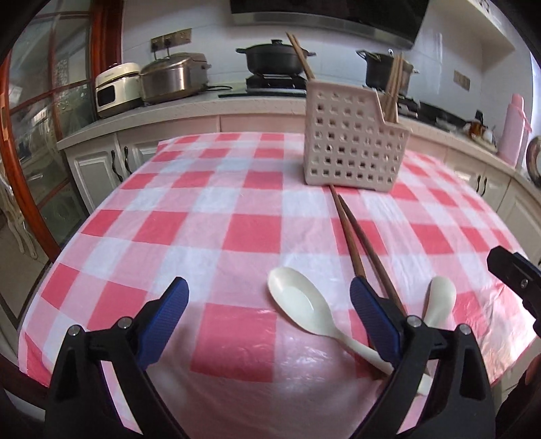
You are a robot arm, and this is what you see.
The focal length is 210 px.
Question: How far off is the spot at (397, 291) from whoever took this picture? Tell me briefly.
Answer: Close to 155 millimetres.

Question: How far back from the lens is the spot at (235, 140)? Tell me briefly.
Answer: Looks like 465 millimetres.

Question: How far is the spot at (336, 188) to the spot at (375, 322)? Tell me briefly.
Answer: Somewhere around 233 millimetres.

Question: Which one is closer to the lens, the spot at (401, 238) or the spot at (375, 322), in this image? Tell me briefly.
Answer: The spot at (375, 322), I think.

Question: Say which is more distant from the camera: the spot at (300, 57) or the spot at (340, 304). Answer in a sentence.
Answer: The spot at (300, 57) is the more distant one.

Question: For this image, is the spot at (336, 188) less than 400 millimetres away from the camera?
Answer: Yes

